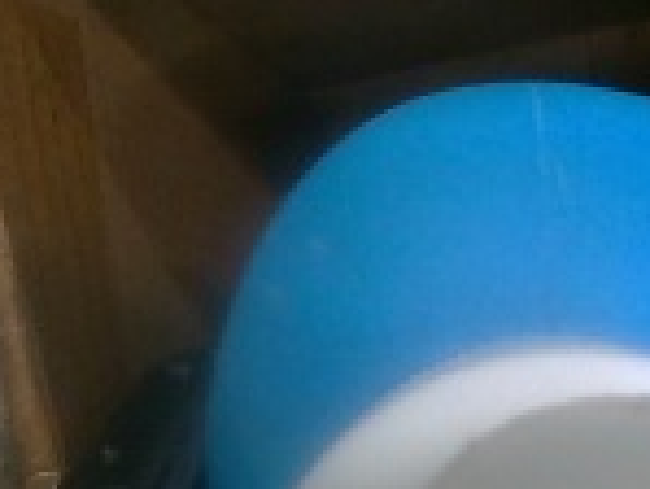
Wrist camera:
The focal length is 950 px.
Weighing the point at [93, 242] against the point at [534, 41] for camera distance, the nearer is the point at [93, 242].
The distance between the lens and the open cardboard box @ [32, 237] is nine centimetres.
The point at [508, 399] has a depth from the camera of six centimetres.
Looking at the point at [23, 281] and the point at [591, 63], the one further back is the point at [591, 63].
